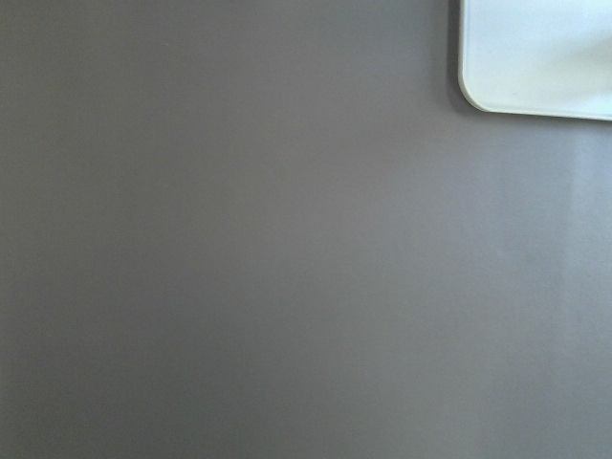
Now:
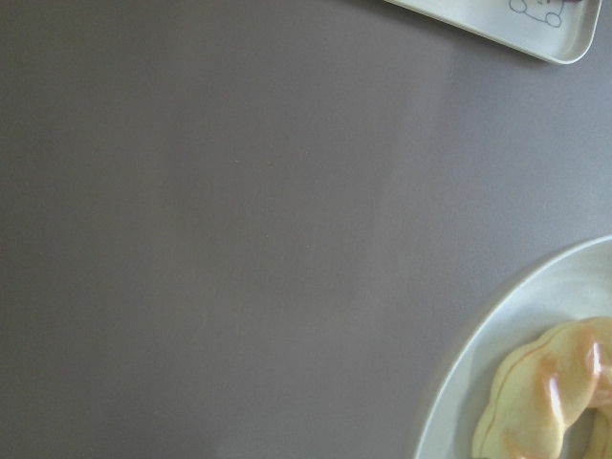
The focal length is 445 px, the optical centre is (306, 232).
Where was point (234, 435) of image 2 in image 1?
out of view
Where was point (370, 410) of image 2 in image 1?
out of view
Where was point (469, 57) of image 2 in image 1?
out of view
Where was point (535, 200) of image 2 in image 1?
out of view
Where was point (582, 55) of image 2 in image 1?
out of view
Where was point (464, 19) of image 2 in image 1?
out of view
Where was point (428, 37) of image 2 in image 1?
out of view
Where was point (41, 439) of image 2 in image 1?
out of view
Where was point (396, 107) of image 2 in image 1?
out of view
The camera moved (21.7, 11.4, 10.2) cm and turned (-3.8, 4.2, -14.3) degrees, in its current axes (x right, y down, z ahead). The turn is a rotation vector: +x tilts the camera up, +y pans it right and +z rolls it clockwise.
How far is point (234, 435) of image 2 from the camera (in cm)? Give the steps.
Same point in image 1: out of view, so can't triangulate
Depth by eye ~ 37.3 cm
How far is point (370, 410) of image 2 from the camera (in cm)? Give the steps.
Same point in image 1: out of view, so can't triangulate
Depth by eye ~ 40.4 cm
